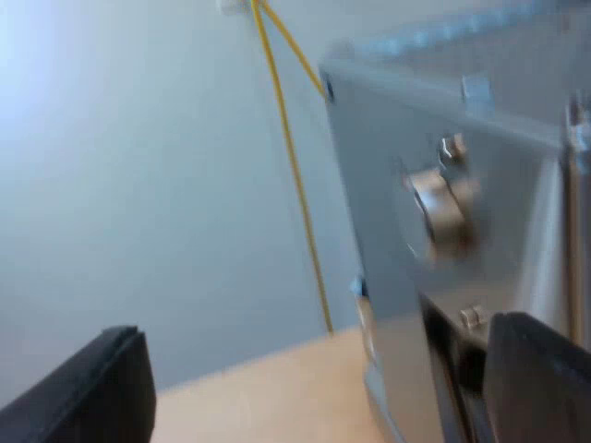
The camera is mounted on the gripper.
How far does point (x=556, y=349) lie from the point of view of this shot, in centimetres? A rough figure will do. 10 cm.
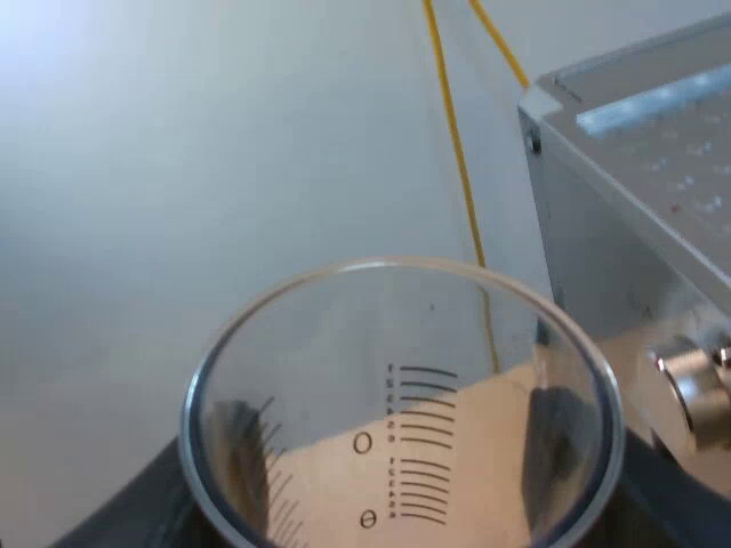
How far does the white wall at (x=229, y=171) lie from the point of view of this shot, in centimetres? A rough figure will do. 96 cm.
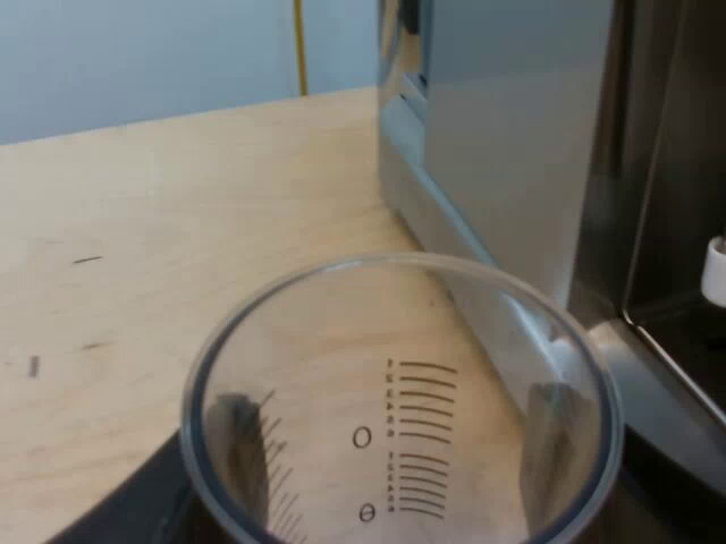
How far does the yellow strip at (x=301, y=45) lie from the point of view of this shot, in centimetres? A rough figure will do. 88 cm.
